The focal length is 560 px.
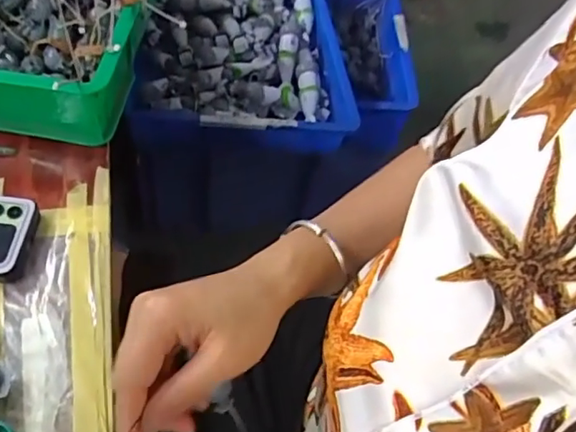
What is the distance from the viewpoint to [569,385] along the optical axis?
0.703 feet

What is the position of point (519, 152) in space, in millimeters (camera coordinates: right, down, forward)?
(104, -29, 285)

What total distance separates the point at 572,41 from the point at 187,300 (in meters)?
0.225

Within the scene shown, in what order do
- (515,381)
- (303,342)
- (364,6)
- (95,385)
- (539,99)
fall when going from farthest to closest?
1. (364,6)
2. (303,342)
3. (95,385)
4. (539,99)
5. (515,381)

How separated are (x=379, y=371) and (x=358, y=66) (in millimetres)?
1133

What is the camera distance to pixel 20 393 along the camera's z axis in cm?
39.1

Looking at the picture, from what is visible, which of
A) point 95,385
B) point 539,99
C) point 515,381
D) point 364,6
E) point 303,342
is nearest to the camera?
point 515,381

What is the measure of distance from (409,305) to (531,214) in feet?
0.233

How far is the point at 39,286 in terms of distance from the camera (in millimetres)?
437

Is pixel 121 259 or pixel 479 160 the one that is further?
pixel 121 259

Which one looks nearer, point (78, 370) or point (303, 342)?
point (78, 370)

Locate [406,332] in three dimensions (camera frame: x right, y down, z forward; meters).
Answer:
(0.056, 0.057, 0.287)

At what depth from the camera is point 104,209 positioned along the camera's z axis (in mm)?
498

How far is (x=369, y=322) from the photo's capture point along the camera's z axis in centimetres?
30.7

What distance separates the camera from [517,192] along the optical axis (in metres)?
0.269

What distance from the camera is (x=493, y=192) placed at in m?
0.278

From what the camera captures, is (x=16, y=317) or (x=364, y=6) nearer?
(x=16, y=317)

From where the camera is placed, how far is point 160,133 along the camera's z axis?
0.870m

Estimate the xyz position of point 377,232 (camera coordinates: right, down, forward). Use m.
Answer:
(0.060, 0.012, 0.415)

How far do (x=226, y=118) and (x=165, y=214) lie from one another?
0.986 ft

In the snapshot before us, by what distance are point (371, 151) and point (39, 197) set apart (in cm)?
78.4

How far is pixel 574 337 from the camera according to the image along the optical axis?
208 mm

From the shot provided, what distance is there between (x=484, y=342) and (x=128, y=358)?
0.573 ft
